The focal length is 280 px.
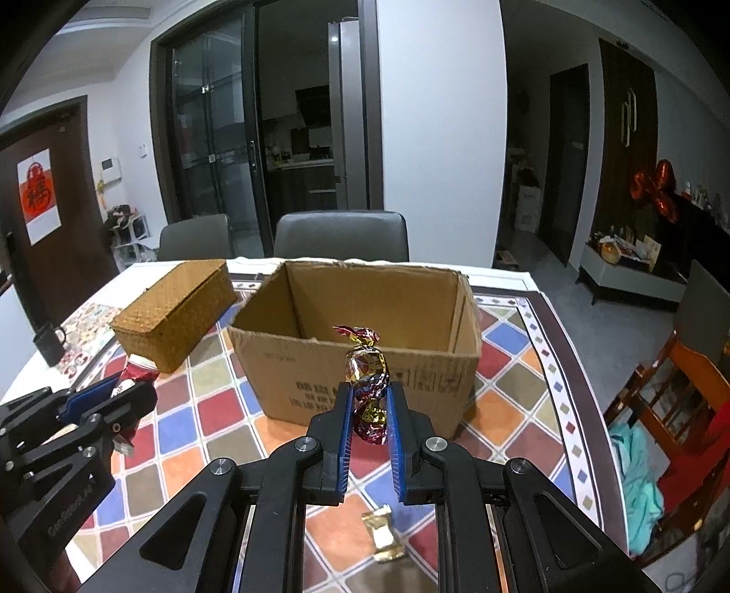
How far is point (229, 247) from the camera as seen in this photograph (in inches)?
34.14

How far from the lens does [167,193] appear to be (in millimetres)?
1476

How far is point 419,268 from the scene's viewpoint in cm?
32.6

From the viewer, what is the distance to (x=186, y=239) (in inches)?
33.96

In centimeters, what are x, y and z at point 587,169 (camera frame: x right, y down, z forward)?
(192.8, -128.1, 167.2)

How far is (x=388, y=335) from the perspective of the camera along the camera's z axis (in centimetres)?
39.0

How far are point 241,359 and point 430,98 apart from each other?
131.3cm

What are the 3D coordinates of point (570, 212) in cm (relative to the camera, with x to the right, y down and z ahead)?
(199.5, -101.0, 213.9)

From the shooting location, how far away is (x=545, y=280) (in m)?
2.056

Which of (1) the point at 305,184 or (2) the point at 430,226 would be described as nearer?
(2) the point at 430,226

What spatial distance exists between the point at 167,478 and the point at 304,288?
32.1 cm

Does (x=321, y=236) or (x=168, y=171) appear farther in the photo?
(x=168, y=171)

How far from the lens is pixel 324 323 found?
1.316 ft

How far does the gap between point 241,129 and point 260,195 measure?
0.460 metres

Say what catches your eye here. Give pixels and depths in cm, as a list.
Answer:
- gold wrapper (383,534): 20.5 cm
- foil-wrapped candy (365,365): 11.7 cm

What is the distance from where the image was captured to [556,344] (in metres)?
0.415

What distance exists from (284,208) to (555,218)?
331.7cm

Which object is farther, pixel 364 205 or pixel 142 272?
pixel 364 205
